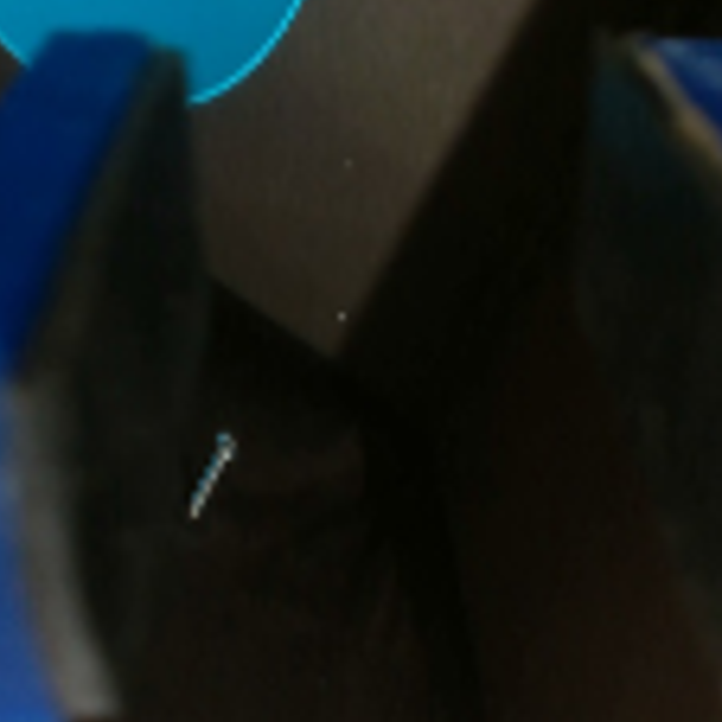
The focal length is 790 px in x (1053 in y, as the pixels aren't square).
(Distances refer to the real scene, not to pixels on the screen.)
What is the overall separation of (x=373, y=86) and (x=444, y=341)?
0.17 m

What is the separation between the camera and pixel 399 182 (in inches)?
22.38

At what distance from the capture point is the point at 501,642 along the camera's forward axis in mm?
543

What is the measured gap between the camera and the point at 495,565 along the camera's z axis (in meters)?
0.56

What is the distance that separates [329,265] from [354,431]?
10.0cm

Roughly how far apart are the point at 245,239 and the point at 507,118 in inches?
7.82

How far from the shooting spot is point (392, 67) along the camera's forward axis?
536 millimetres

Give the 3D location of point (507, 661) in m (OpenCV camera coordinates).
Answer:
(0.099, 0.151, 0.534)

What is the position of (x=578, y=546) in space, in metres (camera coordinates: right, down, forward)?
(0.138, 0.088, 0.503)

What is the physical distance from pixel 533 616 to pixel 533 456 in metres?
0.08

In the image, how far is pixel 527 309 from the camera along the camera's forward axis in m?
0.60

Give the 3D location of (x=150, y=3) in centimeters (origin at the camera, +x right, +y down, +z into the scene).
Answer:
(-13.1, -16.7, 49.4)

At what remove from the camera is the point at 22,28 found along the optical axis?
1.588ft

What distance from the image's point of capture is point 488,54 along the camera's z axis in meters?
0.54

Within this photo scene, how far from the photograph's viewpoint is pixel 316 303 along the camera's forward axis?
0.60m

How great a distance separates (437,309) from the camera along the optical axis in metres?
0.61

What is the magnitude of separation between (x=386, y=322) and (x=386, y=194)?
0.08 metres

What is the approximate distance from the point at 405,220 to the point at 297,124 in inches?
3.82
